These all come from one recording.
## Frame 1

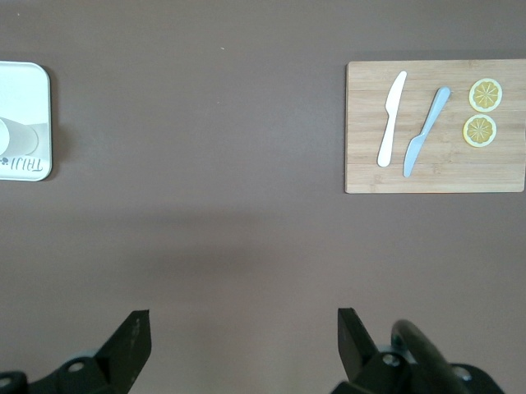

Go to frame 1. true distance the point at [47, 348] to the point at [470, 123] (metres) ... 0.946
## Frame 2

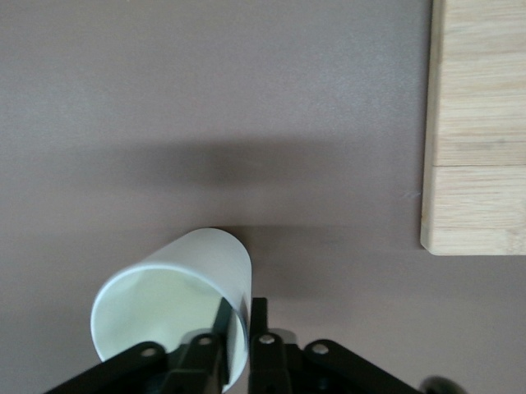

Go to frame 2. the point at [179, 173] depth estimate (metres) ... 0.209
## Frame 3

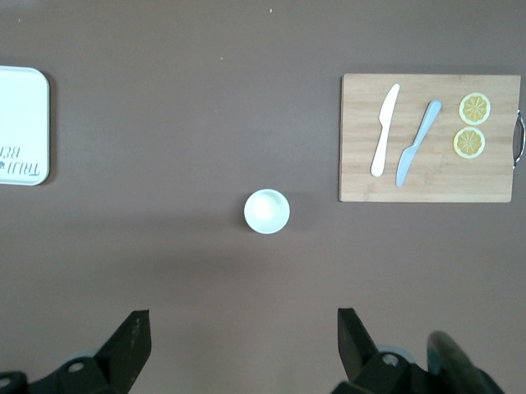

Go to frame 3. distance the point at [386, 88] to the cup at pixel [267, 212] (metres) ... 0.322
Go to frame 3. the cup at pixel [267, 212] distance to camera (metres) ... 0.600
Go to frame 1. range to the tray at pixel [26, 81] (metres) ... 0.592
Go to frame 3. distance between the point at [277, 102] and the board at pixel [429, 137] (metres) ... 0.296
